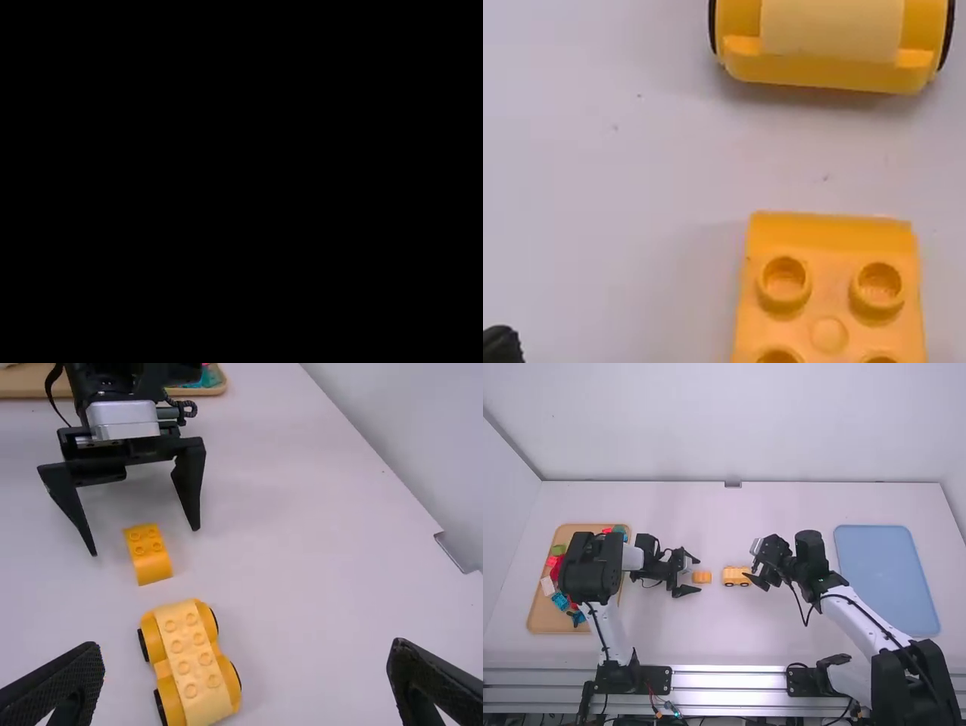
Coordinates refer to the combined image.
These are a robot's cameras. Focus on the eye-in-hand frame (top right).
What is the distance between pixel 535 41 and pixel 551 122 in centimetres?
3.3

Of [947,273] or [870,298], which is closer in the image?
[870,298]

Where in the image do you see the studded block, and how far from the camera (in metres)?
[827, 354], 0.093 metres

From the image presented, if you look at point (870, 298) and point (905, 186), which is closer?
point (870, 298)

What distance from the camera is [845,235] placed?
0.346 ft

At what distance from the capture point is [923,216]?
131mm

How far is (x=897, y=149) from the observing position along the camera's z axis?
14.2 centimetres

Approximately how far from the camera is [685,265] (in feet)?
0.422

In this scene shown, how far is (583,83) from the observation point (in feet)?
0.532

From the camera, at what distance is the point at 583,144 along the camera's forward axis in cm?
15.0

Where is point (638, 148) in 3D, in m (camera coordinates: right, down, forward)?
(-0.021, -0.008, 0.148)

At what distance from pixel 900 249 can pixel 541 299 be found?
0.074 metres

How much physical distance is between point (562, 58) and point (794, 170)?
0.075 m

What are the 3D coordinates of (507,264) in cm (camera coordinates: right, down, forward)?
(-4.6, 1.7, 13.2)

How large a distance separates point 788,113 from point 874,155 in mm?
25

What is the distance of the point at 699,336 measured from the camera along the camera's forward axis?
0.120m

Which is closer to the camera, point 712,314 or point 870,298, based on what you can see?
point 870,298

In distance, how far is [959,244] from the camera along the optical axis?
4.96 inches
